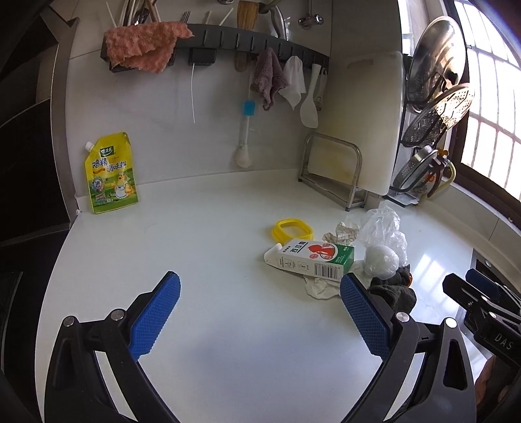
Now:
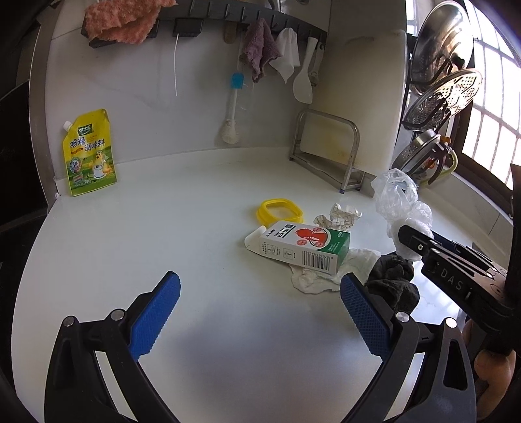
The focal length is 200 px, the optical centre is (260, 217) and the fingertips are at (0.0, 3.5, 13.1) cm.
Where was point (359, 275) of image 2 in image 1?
[362, 280]
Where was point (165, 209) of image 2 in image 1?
[188, 228]
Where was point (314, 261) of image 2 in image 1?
[324, 271]
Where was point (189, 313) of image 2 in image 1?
[203, 320]
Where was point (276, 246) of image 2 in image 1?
[292, 260]
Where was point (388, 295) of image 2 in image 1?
[387, 297]
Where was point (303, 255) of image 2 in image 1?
[315, 267]
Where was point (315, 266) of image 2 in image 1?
[325, 276]
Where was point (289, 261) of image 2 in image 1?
[304, 272]
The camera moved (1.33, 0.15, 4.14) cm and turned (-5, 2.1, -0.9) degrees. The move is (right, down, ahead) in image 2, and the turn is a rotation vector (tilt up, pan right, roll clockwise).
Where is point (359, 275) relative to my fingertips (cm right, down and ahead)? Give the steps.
Same point in image 1: (362, 280)
Lens distortion: too large to triangulate
Estimated depth ≈ 19.9 cm
Right of the camera ≈ 11.1 cm
Down from the camera ≈ 6.5 cm
From the fingertips = (right, down, depth) - fingertips = (11.1, 6.5, 19.9) - (0.0, 3.5, 13.1) = (11.1, 3.0, 6.8) cm
Would the fingertips close on that exact spot? no
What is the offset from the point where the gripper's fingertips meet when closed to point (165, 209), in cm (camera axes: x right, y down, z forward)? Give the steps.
Same point in image 1: (188, 228)
Lens distortion: too large to triangulate
Estimated depth ≈ 31.2 cm
Right of the camera ≈ -16.2 cm
Down from the camera ≈ -1.5 cm
From the fingertips = (right, down, depth) - fingertips = (-16.2, -1.5, 31.2) - (0.0, 3.5, 13.1) = (-16.2, -5.0, 18.1) cm
Would the fingertips close on that exact spot? no
